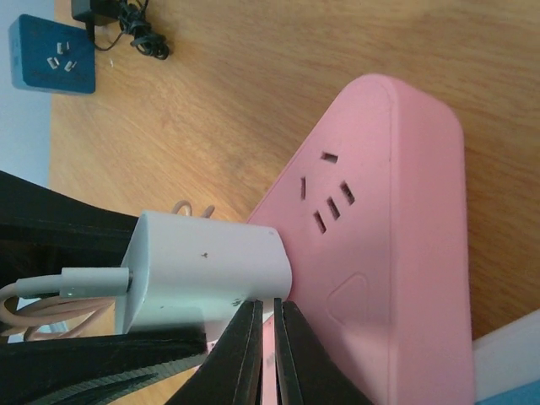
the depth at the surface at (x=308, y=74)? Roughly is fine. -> 15 centimeters
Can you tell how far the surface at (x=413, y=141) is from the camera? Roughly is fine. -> 8 centimeters
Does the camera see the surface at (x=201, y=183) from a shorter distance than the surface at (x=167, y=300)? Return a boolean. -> false
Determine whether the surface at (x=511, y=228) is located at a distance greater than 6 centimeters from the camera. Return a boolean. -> true
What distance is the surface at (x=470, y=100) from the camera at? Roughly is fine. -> 10 centimeters
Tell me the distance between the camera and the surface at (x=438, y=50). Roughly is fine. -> 11 centimeters
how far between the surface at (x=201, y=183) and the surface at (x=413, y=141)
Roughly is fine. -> 15 centimeters
